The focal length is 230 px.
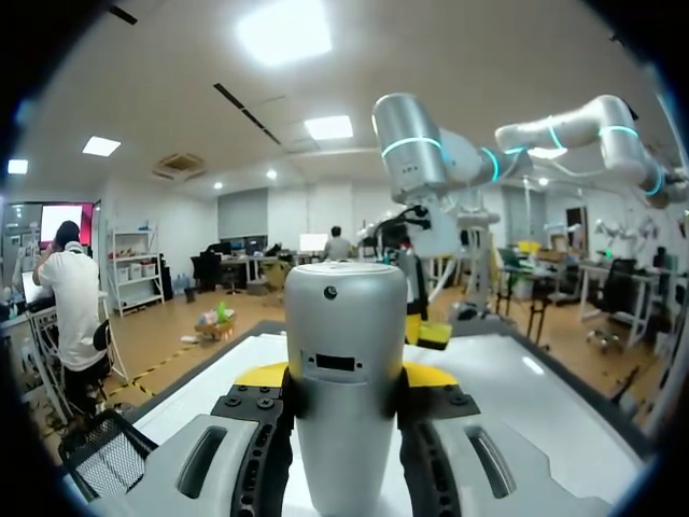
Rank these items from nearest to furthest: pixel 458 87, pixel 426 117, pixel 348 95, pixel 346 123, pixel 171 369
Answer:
pixel 426 117 → pixel 171 369 → pixel 458 87 → pixel 348 95 → pixel 346 123

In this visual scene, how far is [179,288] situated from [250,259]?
1.899m

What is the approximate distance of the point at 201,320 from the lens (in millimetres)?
2034

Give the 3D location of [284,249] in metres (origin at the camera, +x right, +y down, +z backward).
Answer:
(-1.444, -0.382, -4.899)

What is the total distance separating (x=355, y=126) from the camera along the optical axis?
2790 mm

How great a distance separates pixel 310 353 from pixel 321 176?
5.047 metres

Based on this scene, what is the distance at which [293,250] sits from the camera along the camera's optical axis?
4904 mm

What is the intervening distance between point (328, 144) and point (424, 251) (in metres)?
3.693

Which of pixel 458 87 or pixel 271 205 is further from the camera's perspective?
pixel 271 205

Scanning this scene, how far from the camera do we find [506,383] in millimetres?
250

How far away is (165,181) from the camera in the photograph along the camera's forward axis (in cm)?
338.0

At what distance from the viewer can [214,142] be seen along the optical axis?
2615 mm

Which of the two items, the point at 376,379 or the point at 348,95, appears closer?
the point at 376,379

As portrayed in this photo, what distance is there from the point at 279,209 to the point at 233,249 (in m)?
1.485

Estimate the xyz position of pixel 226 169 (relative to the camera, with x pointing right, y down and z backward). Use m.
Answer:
(-2.438, -1.916, -3.740)

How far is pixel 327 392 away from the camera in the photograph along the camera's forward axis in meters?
0.074

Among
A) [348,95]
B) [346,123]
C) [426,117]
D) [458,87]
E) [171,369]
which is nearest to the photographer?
[426,117]

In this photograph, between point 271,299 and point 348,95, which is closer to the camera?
point 348,95

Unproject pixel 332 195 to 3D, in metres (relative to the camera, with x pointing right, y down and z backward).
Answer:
(-0.392, -1.551, -4.805)

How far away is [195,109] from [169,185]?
9.738 feet

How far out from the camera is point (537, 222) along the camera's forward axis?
3472 millimetres

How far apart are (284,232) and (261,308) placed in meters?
2.070

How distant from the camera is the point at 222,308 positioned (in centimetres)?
227.2
